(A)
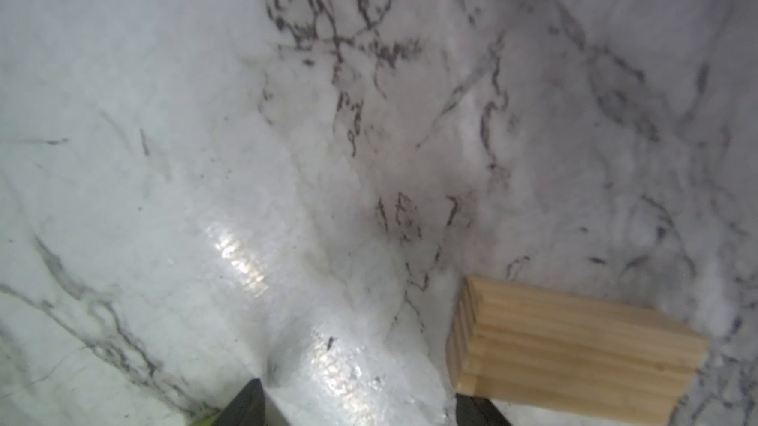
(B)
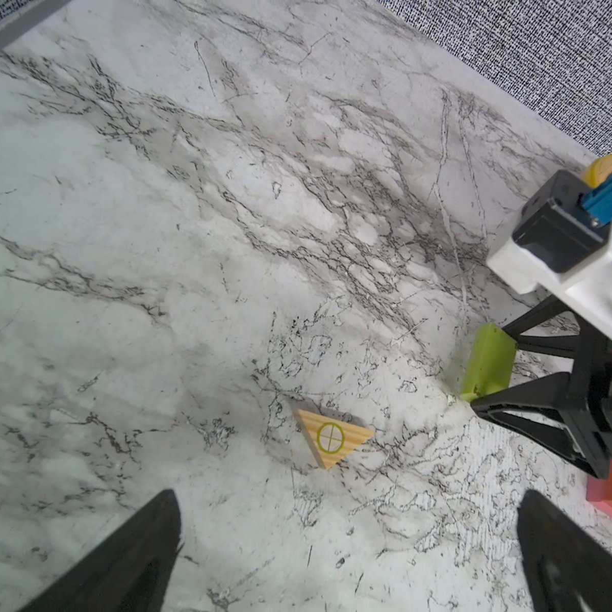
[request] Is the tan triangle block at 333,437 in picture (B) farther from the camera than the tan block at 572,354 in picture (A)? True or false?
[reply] true
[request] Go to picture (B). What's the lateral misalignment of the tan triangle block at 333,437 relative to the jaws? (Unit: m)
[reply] 0.007 left
